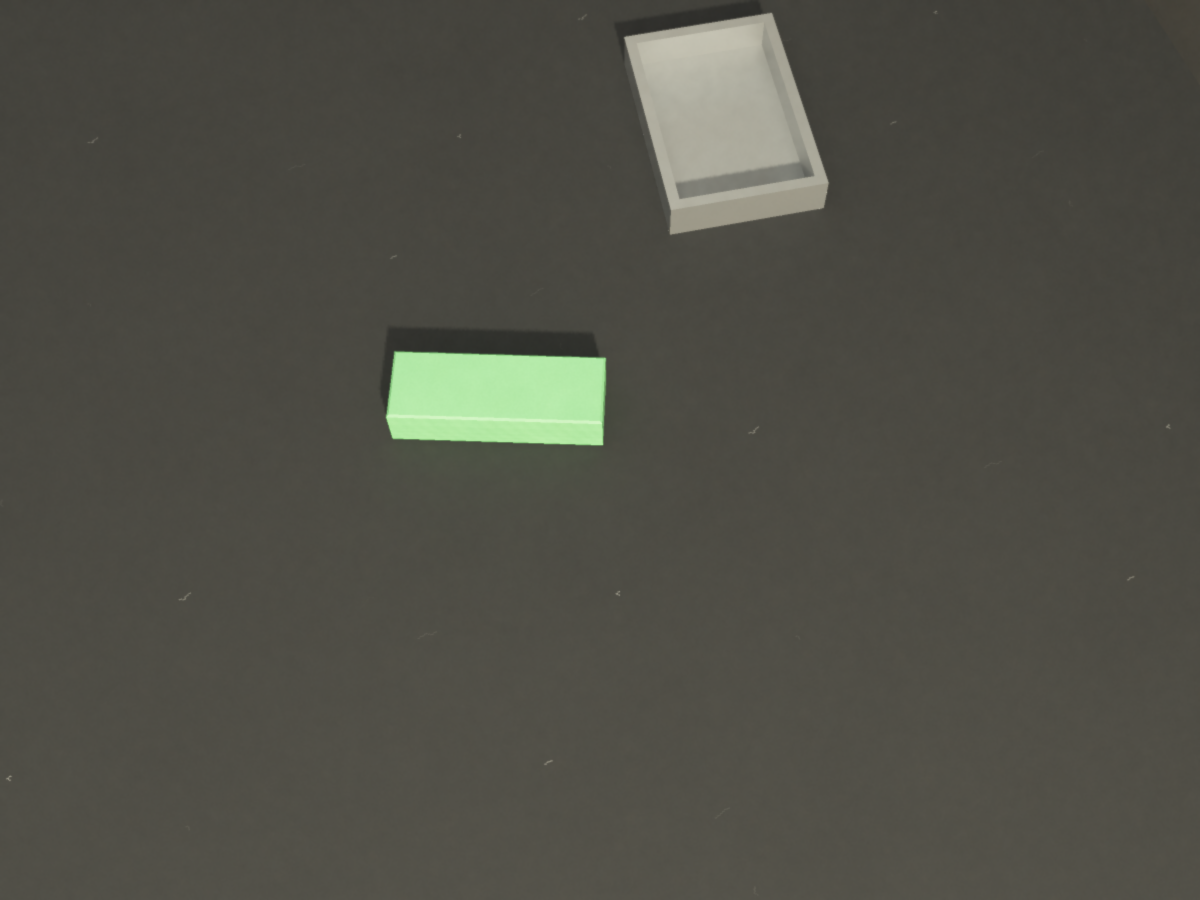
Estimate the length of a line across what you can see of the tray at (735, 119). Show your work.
Real size: about 6.7 cm
Endpoints: (646, 143), (800, 102)
Size in pixels = sqrt((800 - 646)^2 + (143 - 102)^2) = 159 px
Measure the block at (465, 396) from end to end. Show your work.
Real size: about 8.1 cm
Endpoints: (389, 394), (604, 401)
Size in pixels = sqrt((604 - 389)^2 + (401 - 394)^2) = 215 px
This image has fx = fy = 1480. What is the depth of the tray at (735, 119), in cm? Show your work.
Depth = focal length * real size / size in pixels = 1480 * 6.7 / 159 = 62.4 cm
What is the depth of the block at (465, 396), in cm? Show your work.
Depth = focal length * real size / size in pixels = 1480 * 8.1 / 215 = 55.8 cm
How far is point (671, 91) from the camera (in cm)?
63.8
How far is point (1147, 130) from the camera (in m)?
0.628
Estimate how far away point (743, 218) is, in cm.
60.7
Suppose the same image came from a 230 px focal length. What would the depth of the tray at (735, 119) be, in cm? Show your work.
Depth = focal length * real size / size in pixels = 230 * 6.7 / 159 = 9.7 cm
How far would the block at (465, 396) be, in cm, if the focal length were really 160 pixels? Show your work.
Depth = focal length * real size / size in pixels = 160 * 8.1 / 215 = 6.0 cm
